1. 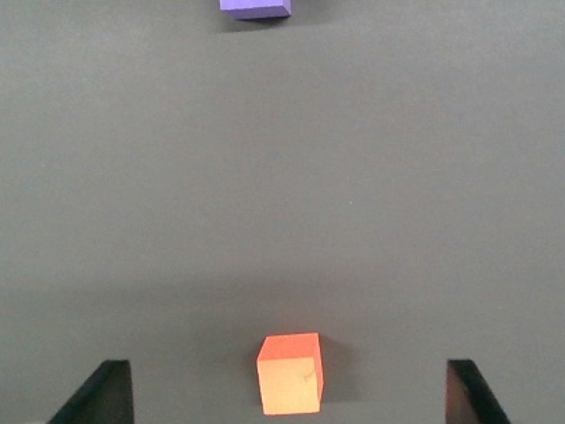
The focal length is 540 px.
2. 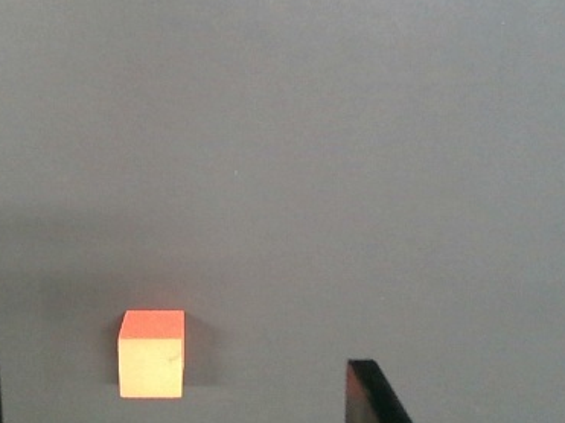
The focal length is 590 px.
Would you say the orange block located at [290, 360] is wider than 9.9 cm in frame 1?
no
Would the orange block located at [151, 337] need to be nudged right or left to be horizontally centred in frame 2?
right
